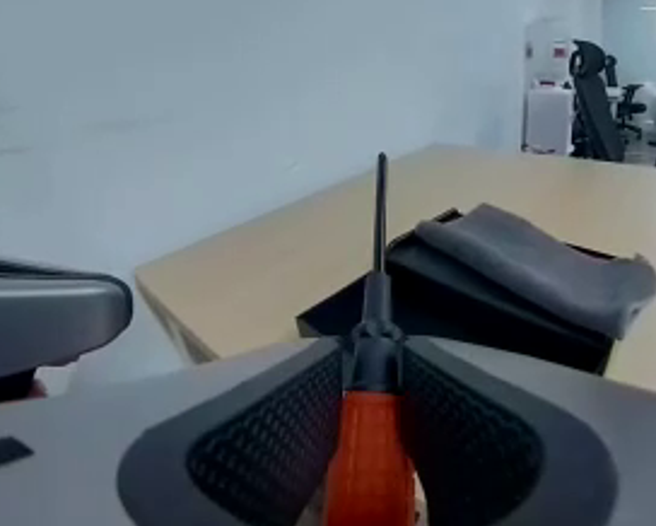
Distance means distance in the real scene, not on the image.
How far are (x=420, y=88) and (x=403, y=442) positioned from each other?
115.1cm

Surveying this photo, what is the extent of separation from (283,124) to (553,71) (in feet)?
6.464

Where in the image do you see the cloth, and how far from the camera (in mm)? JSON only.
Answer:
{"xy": [543, 259], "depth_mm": 334}

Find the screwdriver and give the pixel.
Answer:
(365,486)

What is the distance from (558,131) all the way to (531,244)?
2.081m

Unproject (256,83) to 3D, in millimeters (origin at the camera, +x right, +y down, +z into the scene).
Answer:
(-148, -338, 646)

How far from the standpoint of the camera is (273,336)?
0.430 metres

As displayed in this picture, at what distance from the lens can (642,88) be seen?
120.33 inches

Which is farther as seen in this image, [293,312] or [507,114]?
[507,114]

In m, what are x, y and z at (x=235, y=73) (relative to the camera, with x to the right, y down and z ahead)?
(-0.183, -0.337, 0.608)

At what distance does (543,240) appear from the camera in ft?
1.190

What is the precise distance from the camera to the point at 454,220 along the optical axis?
42.9cm

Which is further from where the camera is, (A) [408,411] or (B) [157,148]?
(B) [157,148]

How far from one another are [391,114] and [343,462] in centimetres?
100.7

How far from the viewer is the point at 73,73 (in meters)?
0.434

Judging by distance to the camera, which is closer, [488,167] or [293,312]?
[293,312]

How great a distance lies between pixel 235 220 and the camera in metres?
0.718

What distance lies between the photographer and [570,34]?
159.9 centimetres

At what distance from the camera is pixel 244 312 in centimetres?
47.4
